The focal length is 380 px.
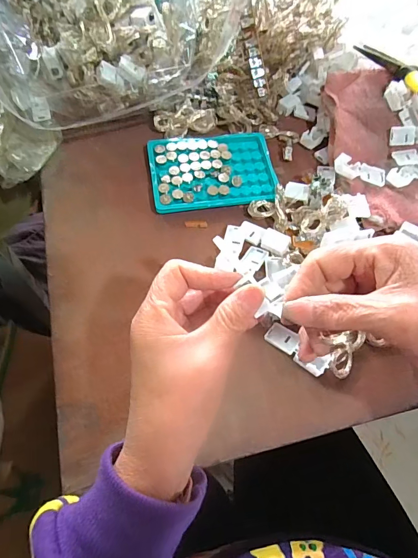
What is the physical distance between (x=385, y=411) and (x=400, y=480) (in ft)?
2.821

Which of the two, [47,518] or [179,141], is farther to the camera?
[179,141]

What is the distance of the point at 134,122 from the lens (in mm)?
455

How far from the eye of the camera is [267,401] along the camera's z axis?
1.017ft

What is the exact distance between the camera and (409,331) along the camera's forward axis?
0.182m

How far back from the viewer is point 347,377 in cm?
31.9

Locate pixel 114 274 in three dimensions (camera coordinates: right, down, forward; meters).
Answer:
(-0.089, -0.004, 0.356)

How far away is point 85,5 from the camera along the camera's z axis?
1.288ft

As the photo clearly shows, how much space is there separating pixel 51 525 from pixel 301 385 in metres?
0.202

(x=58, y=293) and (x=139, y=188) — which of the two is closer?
(x=58, y=293)

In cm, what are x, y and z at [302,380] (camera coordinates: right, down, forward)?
(7.8, 8.5, 31.7)

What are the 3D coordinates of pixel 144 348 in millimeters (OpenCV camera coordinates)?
(-35, 38, 207)

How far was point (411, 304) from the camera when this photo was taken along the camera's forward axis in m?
0.186

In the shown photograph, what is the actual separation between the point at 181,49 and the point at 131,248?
0.772 feet

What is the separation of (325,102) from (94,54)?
0.838 feet

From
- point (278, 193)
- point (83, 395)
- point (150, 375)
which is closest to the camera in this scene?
point (150, 375)

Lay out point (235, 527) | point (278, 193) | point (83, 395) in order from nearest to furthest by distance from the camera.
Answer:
point (83, 395), point (278, 193), point (235, 527)

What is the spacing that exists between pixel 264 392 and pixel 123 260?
178mm

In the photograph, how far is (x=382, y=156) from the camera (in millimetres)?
416

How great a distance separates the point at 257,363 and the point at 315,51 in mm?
414

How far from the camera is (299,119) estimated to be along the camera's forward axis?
467 millimetres

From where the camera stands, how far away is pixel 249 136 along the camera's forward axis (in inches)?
17.10
